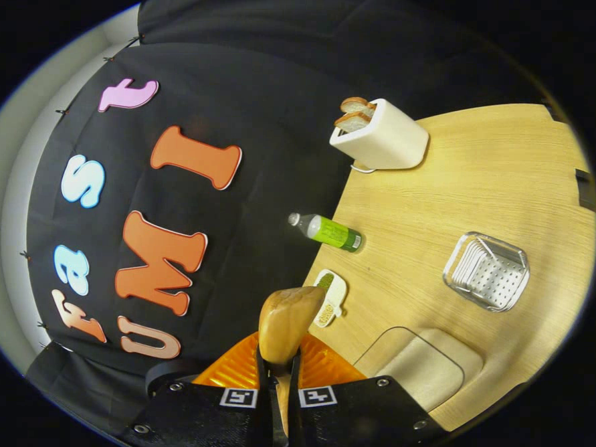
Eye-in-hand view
Input: Which is at less depth: the spot at pixel 297,106 or the spot at pixel 235,387? Return JSON.
Output: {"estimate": "spot at pixel 235,387"}
Input: Depth reading at the spot at pixel 343,166, in cm? Return JSON.
Output: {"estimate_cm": 78.8}
Input: In this picture, how far from the camera is the spot at pixel 334,152, in cm? Return JSON.
Output: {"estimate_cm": 76.8}
Input: How far is it from the spot at pixel 426,146 over to the spot at pixel 144,193, in cm? Return JSON.
Output: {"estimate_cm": 84.0}
Input: Compare the spot at pixel 174,219 with the spot at pixel 426,146: which one is closer to the camera? Return JSON.
Output: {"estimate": "spot at pixel 426,146"}
